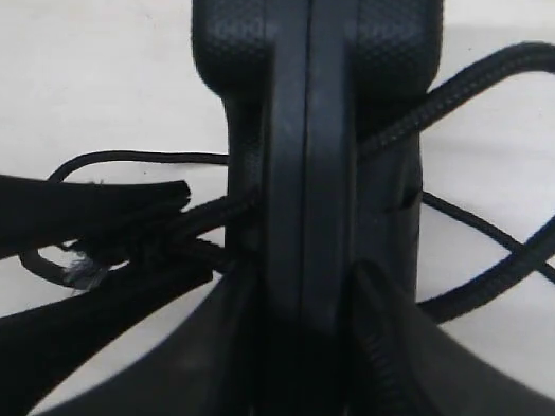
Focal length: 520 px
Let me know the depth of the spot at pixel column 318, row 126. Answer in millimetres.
Estimated at 108 mm.

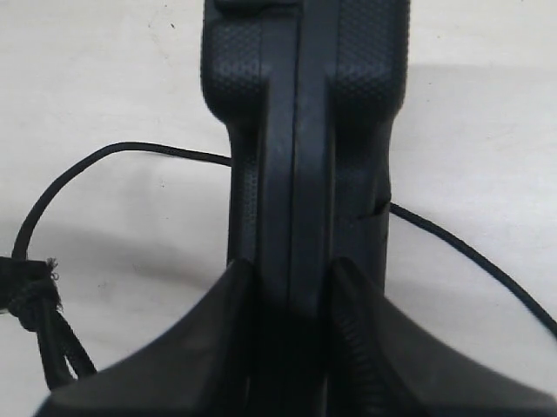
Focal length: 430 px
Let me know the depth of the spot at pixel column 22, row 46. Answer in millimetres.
Estimated at 407 mm.

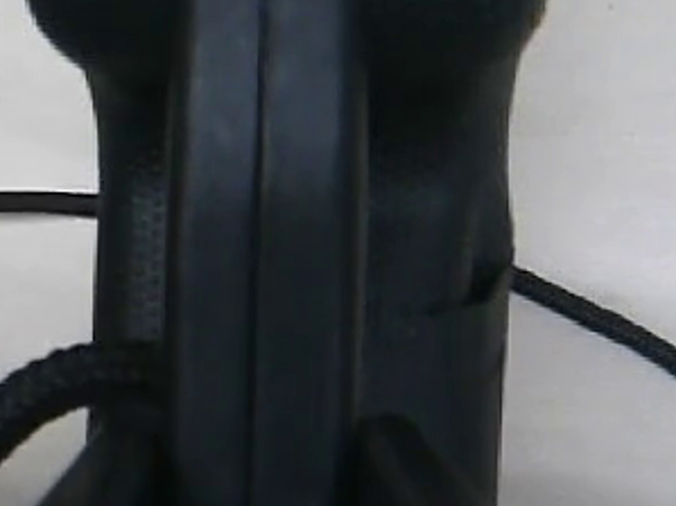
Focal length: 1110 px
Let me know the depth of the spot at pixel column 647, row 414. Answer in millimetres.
Estimated at 307 mm.

